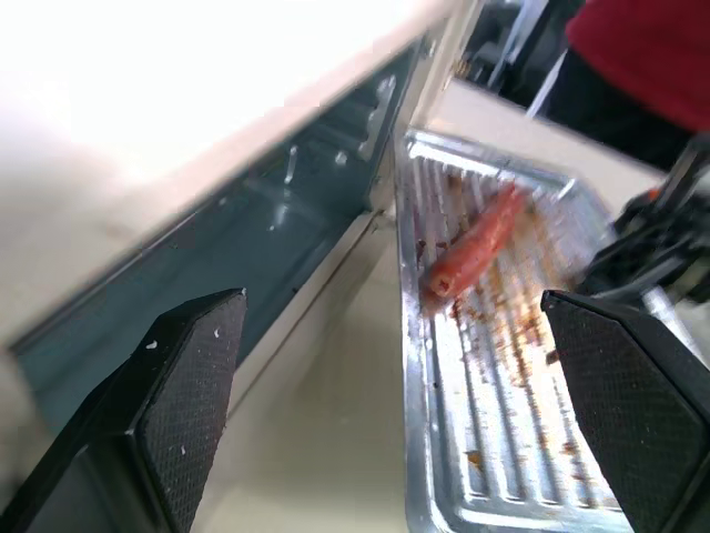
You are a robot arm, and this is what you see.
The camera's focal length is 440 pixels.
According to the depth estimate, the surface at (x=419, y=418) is 14.7 centimeters from the camera.
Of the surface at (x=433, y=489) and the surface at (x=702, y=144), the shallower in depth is the surface at (x=433, y=489).
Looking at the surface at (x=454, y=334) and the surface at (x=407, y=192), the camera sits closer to the surface at (x=454, y=334).
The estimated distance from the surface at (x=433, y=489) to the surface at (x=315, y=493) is 9.7 centimeters.
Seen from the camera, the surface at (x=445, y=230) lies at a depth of 23.4 centimeters.
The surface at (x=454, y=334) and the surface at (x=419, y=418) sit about 5.6 centimeters from each other.
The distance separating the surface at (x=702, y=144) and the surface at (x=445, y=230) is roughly 13.2 centimeters.
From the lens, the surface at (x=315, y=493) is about 21.3 centimeters away.
